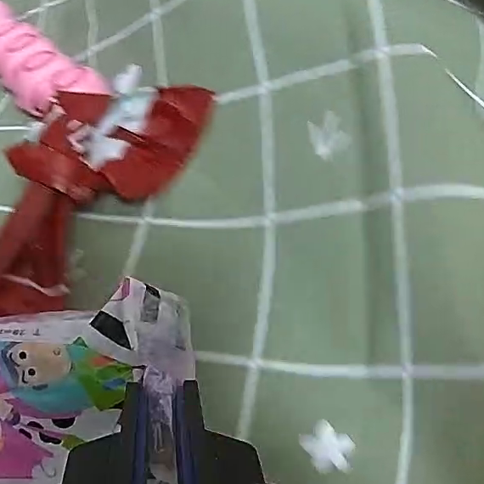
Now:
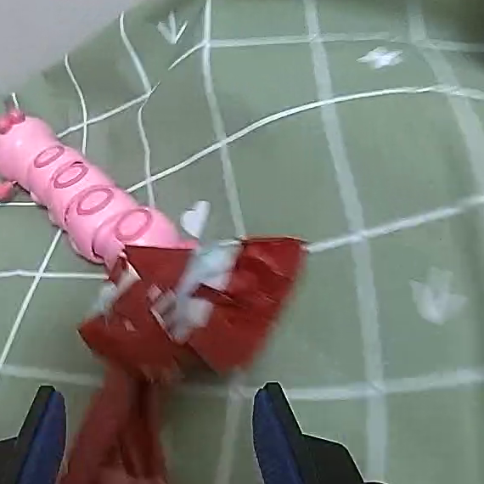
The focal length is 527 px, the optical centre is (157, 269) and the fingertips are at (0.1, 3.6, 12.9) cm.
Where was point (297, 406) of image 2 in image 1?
[199, 233]
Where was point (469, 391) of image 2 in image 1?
[352, 218]
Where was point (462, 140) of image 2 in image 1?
[365, 10]
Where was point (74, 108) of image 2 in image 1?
out of view
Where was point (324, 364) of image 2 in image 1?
[227, 199]
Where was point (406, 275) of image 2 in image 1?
[303, 118]
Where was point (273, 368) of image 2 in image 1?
[180, 202]
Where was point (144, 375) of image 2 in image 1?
[57, 189]
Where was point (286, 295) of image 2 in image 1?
[196, 140]
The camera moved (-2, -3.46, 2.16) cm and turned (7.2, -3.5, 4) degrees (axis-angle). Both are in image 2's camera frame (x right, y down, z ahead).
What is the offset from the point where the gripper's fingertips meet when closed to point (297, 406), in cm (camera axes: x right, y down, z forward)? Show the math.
In image 1: (199, 233)
Lens distortion: small
Without the rotation = (199, 233) rotated by (-7.2, 3.5, -4) degrees = (231, 295)
Disparity in y = 295 - 406 = -111 px
Pixels from centre = 295 - 269 = 26 px
Depth = (focal length * move down - pixels from centre * move ahead) / disparity = (527 * (-3.46) - 26 * 2.16) / (-111) = (-1823.42 - 56.16) / (-111) = -1879.58 / (-111) = 16.9 cm
Right of the camera: about 4.7 cm
Down from the camera: about 4.6 cm
Offset = (right, down, depth) - fingertips = (4.7, 4.6, 16.9) - (0.1, 3.6, 12.9) = (4.6, 1.0, 4.0) cm
Between the fingers? no
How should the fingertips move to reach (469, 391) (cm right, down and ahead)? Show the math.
In image 1: (352, 218)
Lens distortion: too large to triangulate
Estimated depth: about 12.6 cm
Right of the camera: about 8.7 cm
Down from the camera: about 3.4 cm
Offset = (right, down, depth) - fingertips = (8.7, 3.4, 12.6) - (0.1, 3.6, 12.9) = (8.6, -0.2, -0.3) cm
Between the fingers? no
